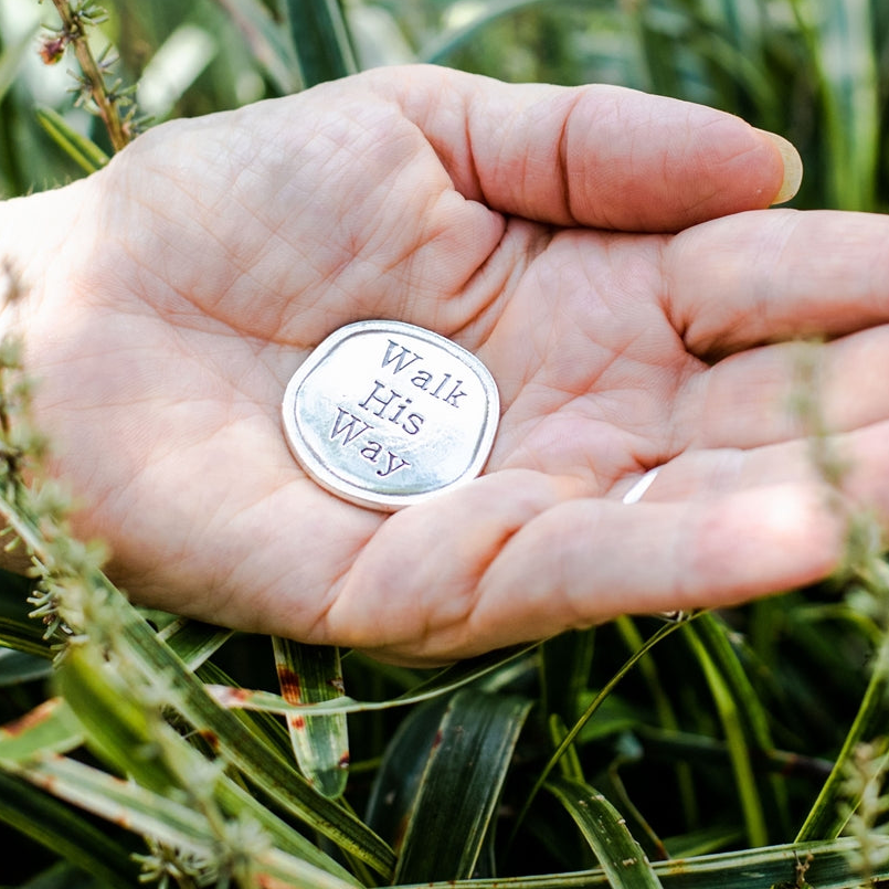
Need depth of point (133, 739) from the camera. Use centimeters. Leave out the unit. 15.4
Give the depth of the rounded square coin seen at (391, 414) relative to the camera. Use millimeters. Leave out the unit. 219
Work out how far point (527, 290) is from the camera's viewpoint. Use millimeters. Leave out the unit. 228
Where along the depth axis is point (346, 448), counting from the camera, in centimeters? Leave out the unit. 21.5
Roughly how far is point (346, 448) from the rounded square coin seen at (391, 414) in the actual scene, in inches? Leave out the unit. 0.3
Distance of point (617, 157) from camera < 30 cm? Yes
